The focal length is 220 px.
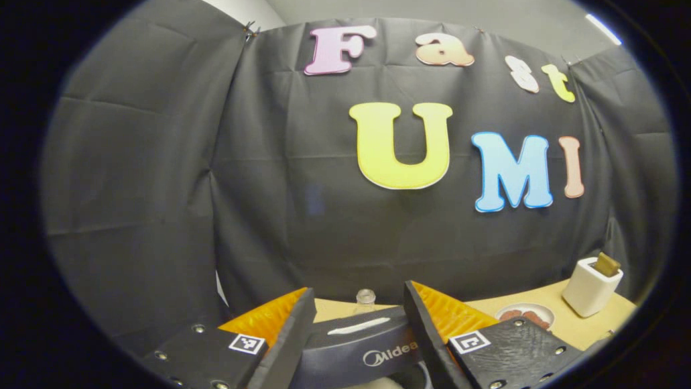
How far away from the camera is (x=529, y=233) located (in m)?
0.611

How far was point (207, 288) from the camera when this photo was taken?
2.122 ft

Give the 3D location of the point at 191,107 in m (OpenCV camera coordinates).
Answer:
(-0.629, -0.382, 0.625)

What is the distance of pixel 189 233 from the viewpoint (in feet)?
2.072

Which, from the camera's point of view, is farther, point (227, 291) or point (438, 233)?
point (227, 291)

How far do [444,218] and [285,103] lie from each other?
0.791 meters

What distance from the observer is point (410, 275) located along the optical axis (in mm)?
689

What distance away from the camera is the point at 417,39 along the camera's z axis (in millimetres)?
719

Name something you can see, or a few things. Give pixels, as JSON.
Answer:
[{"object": "open cooker", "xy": [358, 373]}]

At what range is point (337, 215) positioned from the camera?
2.366 feet

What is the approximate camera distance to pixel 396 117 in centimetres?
70.9

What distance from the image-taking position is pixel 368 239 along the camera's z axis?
70.7 cm

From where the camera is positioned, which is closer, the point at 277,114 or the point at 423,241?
the point at 423,241

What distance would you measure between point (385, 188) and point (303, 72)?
67.0 centimetres

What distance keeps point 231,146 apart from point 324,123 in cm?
40.2

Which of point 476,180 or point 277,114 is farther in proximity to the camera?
point 277,114

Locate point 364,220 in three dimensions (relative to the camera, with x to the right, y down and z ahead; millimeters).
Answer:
(62, 99, 709)

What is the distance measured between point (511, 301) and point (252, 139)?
1244 millimetres
